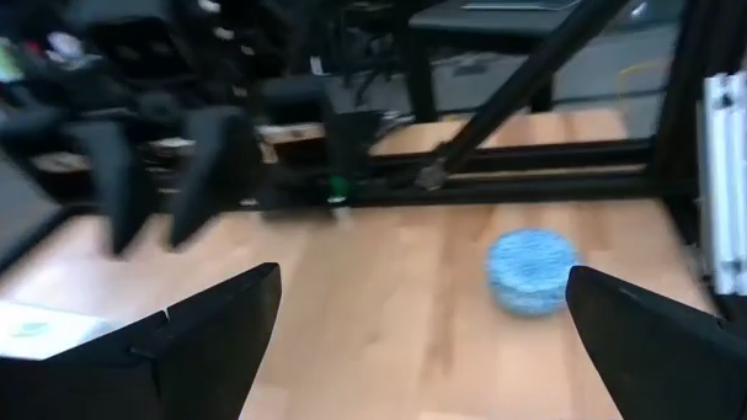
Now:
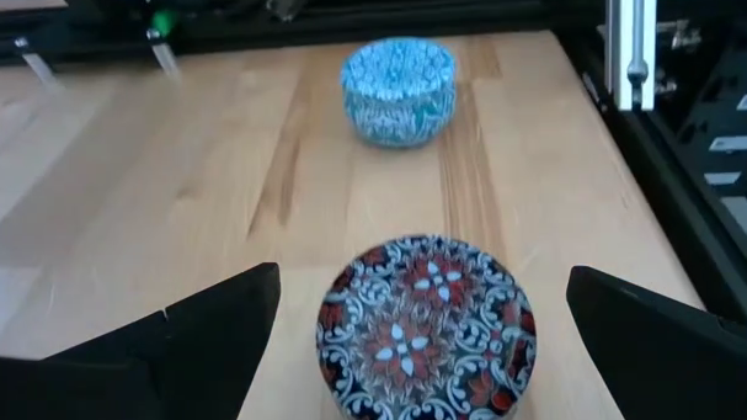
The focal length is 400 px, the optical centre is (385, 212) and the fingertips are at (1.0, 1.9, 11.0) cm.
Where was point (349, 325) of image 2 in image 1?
out of view
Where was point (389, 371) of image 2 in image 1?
out of view
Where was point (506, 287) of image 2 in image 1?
out of view
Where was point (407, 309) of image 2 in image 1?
out of view
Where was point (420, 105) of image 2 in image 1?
[547, 294]
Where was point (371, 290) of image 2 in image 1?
out of view
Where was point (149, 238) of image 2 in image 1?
[353, 374]
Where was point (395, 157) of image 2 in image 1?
[526, 323]
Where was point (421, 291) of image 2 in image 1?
out of view
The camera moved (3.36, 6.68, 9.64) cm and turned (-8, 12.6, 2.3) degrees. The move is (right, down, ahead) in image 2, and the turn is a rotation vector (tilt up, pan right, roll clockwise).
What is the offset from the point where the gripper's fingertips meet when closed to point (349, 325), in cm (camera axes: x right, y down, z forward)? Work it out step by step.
Same point in image 1: out of view, so can't triangulate
Depth by eye ~ 10.9 cm
Right of the camera = (x - centre x) * depth / focal length = (349 - 385) * 10.9 / 400 = -1.0 cm
Down from the camera = (y - centre y) * depth / focal length = (325 - 212) * 10.9 / 400 = 3.1 cm
From the fingertips = (right, down, depth) - fingertips = (-1.0, 3.1, 10.9) - (1.0, 1.9, 11.0) = (-2.0, 1.2, -0.1) cm
Between the fingers? maybe
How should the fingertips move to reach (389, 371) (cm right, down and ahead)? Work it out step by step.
Same point in image 1: out of view, so can't triangulate
Depth by eye ~ 10.1 cm
Right of the camera = (x - centre x) * depth / focal length = (389 - 385) * 10.1 / 400 = 0.1 cm
Down from the camera = (y - centre y) * depth / focal length = (371 - 212) * 10.1 / 400 = 4.0 cm
From the fingertips = (right, down, depth) - fingertips = (0.1, 4.0, 10.1) - (1.0, 1.9, 11.0) = (-0.9, 2.1, -0.9) cm
Between the fingers? maybe
